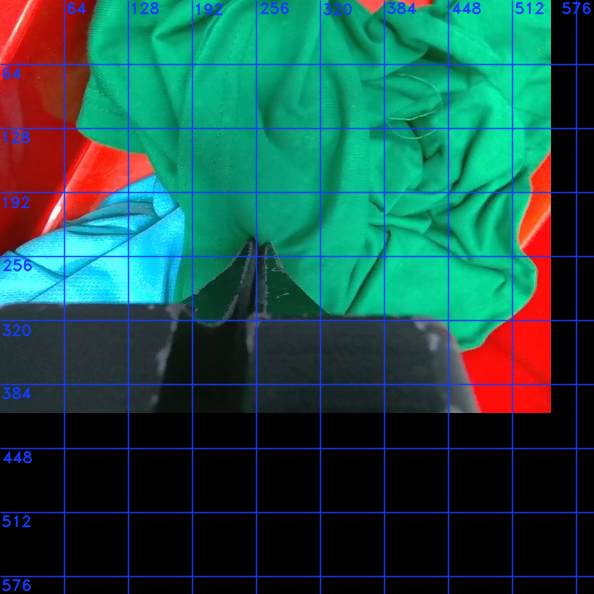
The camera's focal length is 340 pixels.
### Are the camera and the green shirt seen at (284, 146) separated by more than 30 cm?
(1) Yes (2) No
(2)

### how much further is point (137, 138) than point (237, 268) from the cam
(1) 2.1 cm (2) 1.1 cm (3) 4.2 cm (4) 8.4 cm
(3)

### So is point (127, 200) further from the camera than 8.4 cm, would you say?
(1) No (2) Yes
(2)

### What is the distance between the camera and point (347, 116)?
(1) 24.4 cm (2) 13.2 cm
(2)

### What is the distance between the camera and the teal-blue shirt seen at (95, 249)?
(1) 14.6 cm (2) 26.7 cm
(1)

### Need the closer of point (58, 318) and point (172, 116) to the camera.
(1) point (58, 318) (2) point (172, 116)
(1)

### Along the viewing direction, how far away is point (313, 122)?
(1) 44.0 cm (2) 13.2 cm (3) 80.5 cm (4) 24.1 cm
(2)

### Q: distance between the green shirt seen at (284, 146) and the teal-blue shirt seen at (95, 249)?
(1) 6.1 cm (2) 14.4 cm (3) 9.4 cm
(3)

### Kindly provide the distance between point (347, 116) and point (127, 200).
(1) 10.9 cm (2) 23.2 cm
(1)

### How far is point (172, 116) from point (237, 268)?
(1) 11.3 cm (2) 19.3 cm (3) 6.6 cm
(3)

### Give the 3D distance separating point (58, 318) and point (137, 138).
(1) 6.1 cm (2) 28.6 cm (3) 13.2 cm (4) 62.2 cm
(3)

